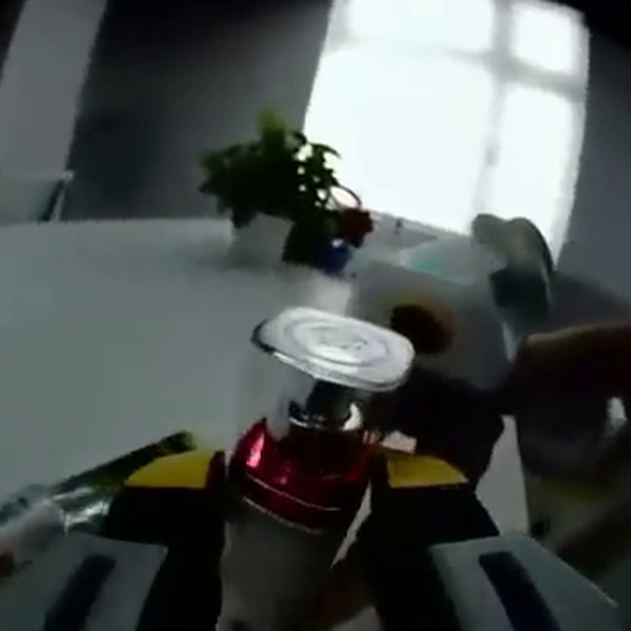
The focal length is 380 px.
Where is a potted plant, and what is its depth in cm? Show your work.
Location: (272, 180)
Edge pixels: (223, 148), (305, 222)
Size in pixels = √((305 - 223)² + (222 - 148)²) = 110 px
True size ≈ 27.4 cm
Depth = focal length · true size / size in pixels = 380 · 27.4 / 110 = 94.7 cm
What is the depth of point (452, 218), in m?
1.96
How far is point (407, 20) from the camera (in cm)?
184.0
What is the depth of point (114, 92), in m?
2.58
